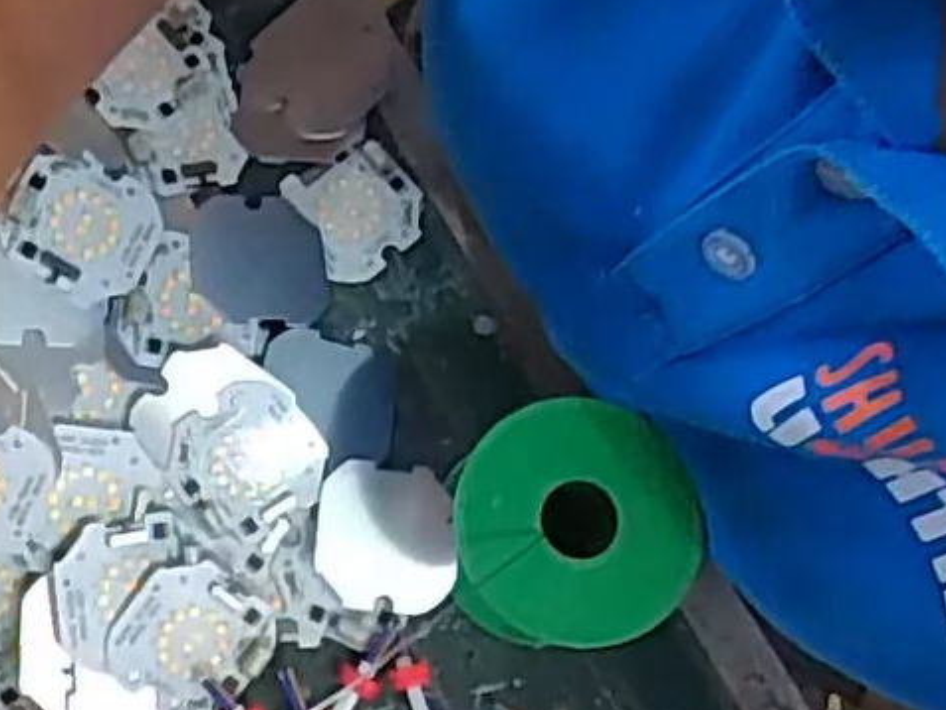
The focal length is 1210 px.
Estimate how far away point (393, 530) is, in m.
0.402
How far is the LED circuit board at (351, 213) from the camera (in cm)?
43.3
